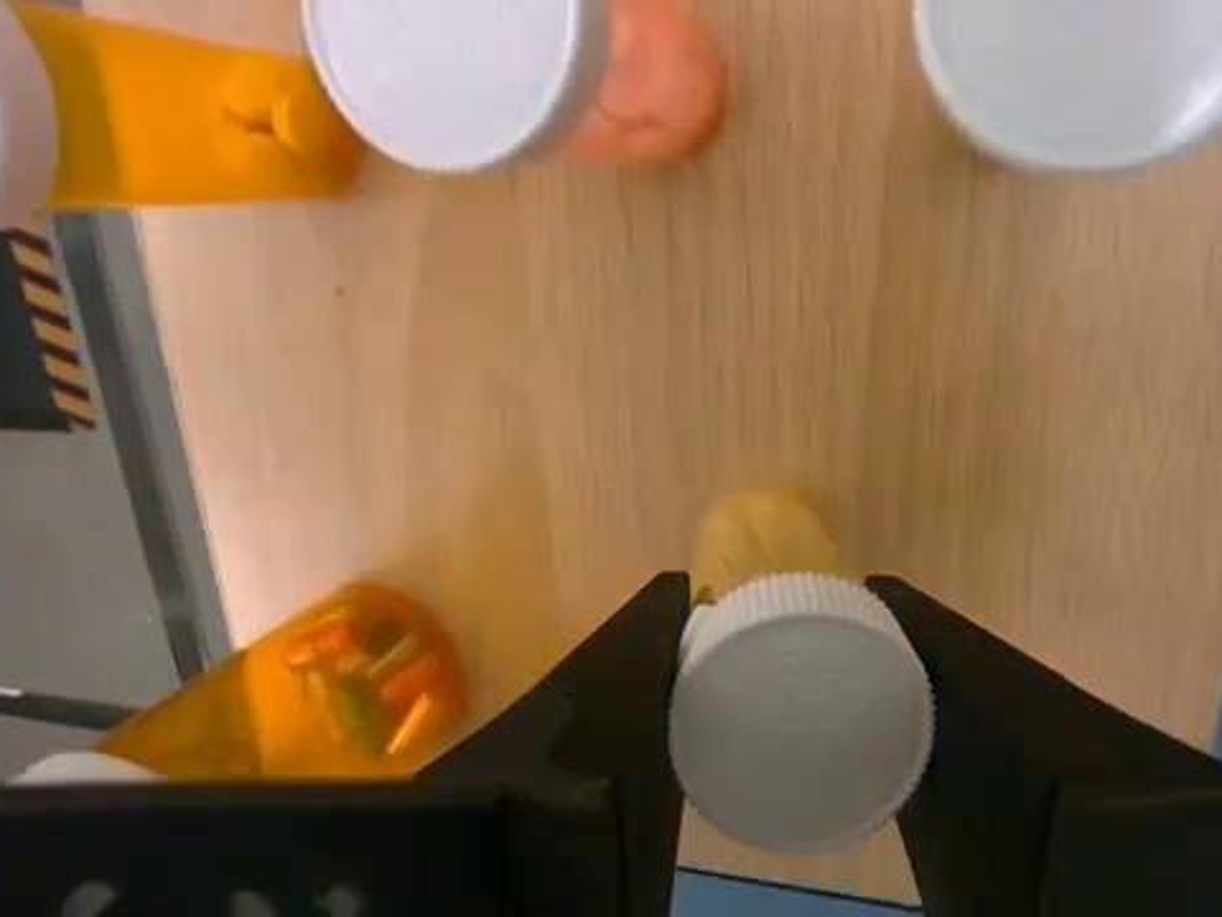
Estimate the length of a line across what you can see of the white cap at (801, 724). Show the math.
Physical size ≈ 2.6 cm
Edges: (801, 574), (801, 852)
Size in the image = 852 - 574 = 278 px
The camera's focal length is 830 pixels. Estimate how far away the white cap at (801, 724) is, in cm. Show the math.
Distance from the camera = focal length * physical size / size in the image = 830 * 2.6 / 278 = 7.8 cm
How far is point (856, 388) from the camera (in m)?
0.132
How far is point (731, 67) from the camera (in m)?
0.121
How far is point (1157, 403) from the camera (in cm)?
12.2
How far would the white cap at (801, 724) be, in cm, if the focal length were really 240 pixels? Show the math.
Distance from the camera = focal length * physical size / size in the image = 240 * 2.6 / 278 = 2.2 cm
